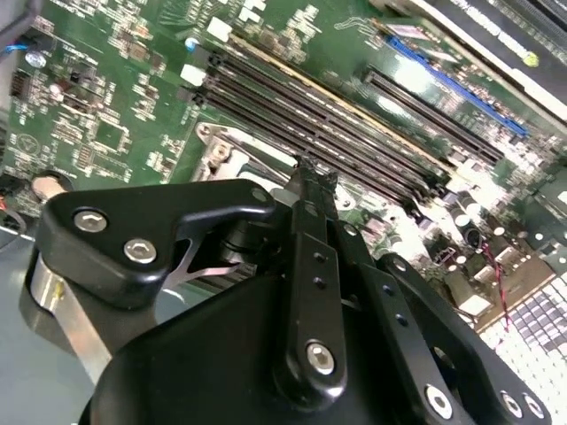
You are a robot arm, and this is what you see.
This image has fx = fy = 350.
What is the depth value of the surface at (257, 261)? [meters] 0.111
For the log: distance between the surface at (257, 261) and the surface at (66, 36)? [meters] 0.149
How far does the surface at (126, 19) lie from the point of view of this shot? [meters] 0.163
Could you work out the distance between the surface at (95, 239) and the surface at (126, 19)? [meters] 0.138
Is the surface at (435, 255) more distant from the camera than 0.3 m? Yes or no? No.
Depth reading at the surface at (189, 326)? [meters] 0.065
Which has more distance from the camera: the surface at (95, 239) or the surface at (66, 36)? surface at (66, 36)
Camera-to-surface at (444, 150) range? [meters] 0.196
